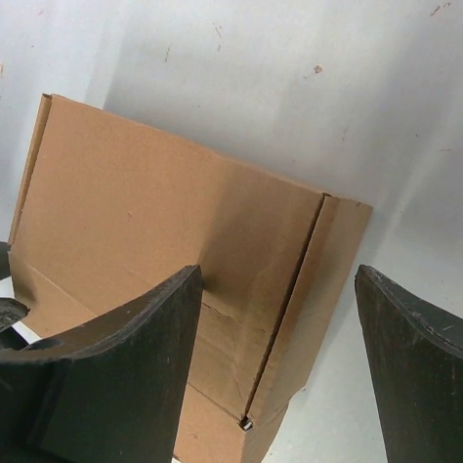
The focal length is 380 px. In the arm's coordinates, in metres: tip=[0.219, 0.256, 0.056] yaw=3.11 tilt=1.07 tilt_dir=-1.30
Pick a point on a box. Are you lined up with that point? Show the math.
Box: pixel (125, 203)
Spot straight below the gripper: (277, 274)
Offset right in the image ≈ -0.076 m
Offset up in the image ≈ 0.035 m
Image right, in the arm's axes = (cos(yaw), sin(yaw)) = (cos(3.11), sin(3.11)) = (-1.000, 0.032)
Image up, in the arm's axes = (-sin(yaw), cos(yaw)) = (-0.032, -1.000)
Move = offset right × image right + offset up × image up = -0.076 × (-1.000, 0.032) + 0.035 × (-0.032, -1.000) = (0.075, -0.037) m
New position = tip + move = (0.219, 0.256) + (0.075, -0.037) = (0.294, 0.219) m
Length of the move = √(0.075² + (-0.037)²) = 0.084 m
Lined up (within 0.02 m)? 0.084 ≥ 0.02, so no
